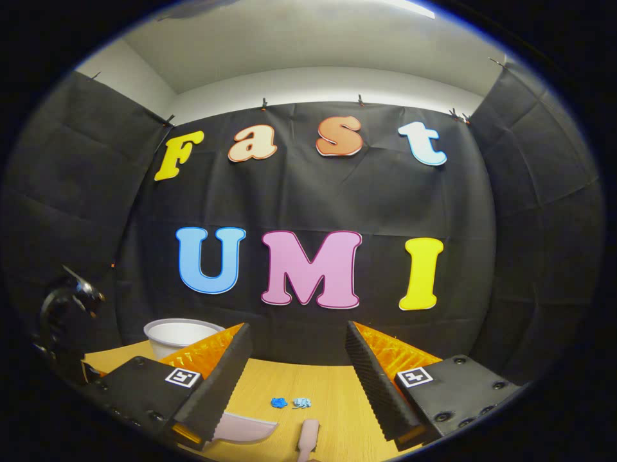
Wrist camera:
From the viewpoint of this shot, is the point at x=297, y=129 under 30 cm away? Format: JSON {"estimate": false}
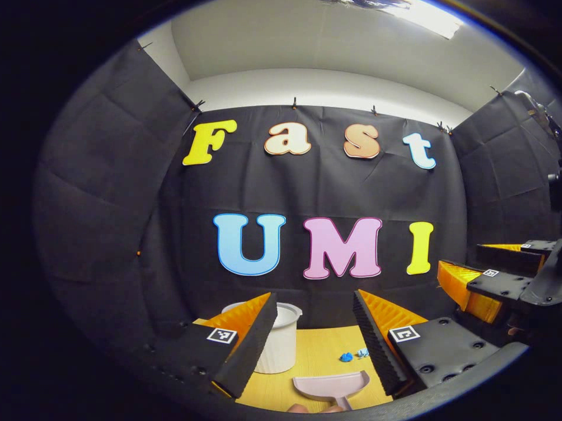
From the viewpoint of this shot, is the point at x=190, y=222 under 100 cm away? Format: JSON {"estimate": true}
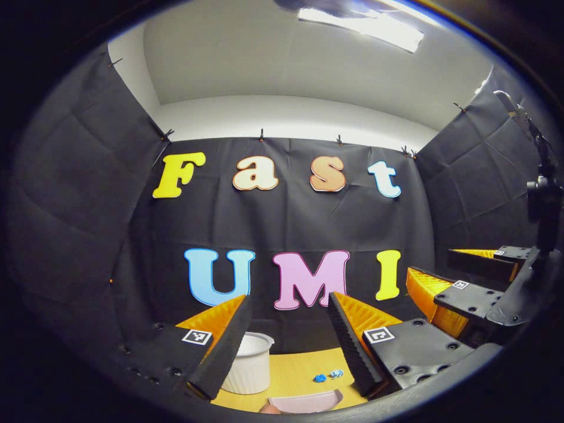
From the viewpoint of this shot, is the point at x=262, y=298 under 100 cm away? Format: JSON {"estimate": true}
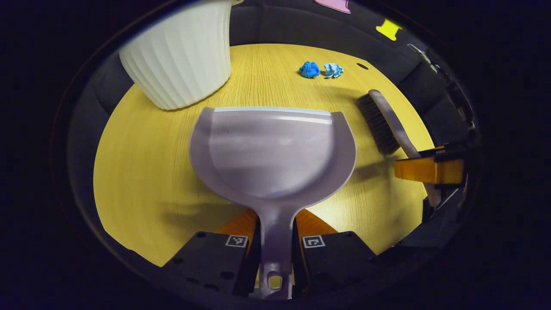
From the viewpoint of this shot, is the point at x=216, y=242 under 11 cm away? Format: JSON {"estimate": true}
